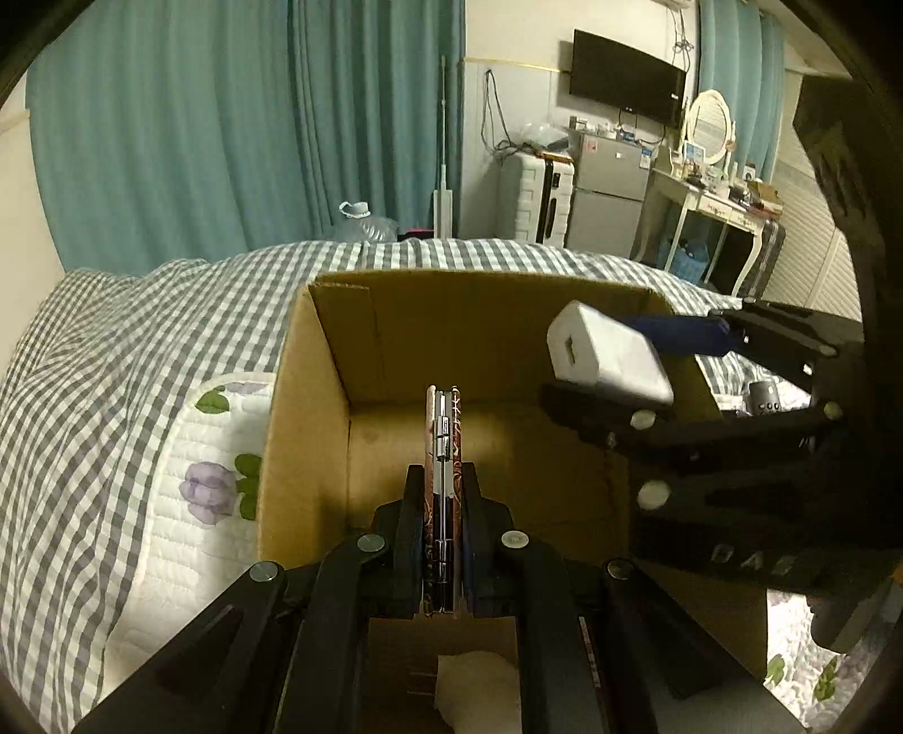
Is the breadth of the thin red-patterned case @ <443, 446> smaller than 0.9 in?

Yes

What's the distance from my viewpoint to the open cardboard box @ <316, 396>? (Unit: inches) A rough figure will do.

6 in

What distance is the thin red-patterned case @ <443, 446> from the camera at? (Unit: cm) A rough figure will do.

10 cm

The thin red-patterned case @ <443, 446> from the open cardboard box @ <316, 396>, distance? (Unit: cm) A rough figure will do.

8 cm

